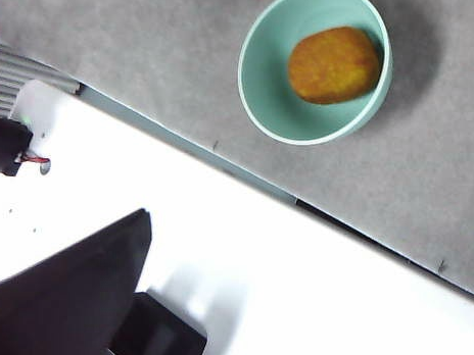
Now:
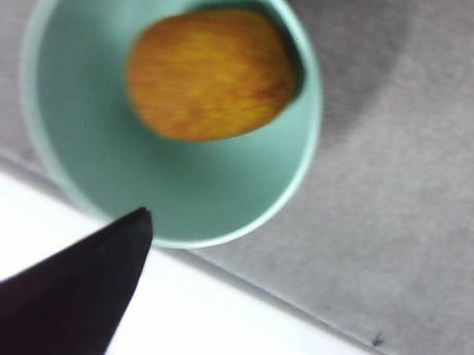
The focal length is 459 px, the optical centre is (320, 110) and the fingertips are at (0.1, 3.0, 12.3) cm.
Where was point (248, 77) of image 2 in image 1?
[353, 51]
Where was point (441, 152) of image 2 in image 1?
out of view
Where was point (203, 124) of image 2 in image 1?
[326, 81]
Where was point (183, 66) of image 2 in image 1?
[319, 48]
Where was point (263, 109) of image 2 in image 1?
[360, 71]
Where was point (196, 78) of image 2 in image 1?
[325, 53]
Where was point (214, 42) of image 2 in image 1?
[336, 35]
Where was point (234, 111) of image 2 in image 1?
[343, 70]
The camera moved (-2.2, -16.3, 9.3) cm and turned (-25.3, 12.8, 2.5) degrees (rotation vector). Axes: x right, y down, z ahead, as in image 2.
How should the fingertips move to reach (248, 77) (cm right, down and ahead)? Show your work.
Same point in image 1: (353, 51)
Lens distortion: small
Without the rotation = (353, 51) rotated by (25.3, -12.8, -2.5) degrees = (236, -186)
Shift in y = -186 - 77 = -263 px
Pixels from centre = -186 - 110 = -296 px
Depth = (focal length * move down - pixels from centre * move ahead) / shift = (459 * (-16.3) - (-296) * 9.3) / (-263) = (-7481.7 - (-2752.8)) / (-263) = -4728.9 / (-263) = 18.0 cm
Right of the camera = (x - centre x) * depth / focal length = (248 - 320) * 18.0 / 459 = -2.8 cm
Down from the camera = (y - centre y) * depth / focal length = (77 - 110) * 18.0 / 459 = -1.3 cm
Offset = (right, down, depth) - fingertips = (-2.8, -1.3, 18.0) - (0.1, 3.0, 12.3) = (-2.9, -4.3, 5.7) cm
Would the fingertips close on that exact spot? no
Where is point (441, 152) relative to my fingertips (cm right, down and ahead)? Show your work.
Same point in image 1: out of view, so can't triangulate
Depth by eye: about 21.3 cm
Right of the camera = (x - centre x) * depth / focal length = (441 - 320) * 21.3 / 459 = 5.6 cm
Down from the camera = (y - centre y) * depth / focal length = (152 - 110) * 21.3 / 459 = 1.9 cm
Offset = (right, down, depth) - fingertips = (5.6, 1.9, 21.3) - (0.1, 3.0, 12.3) = (5.5, -1.1, 9.0) cm
Would the fingertips close on that exact spot? no
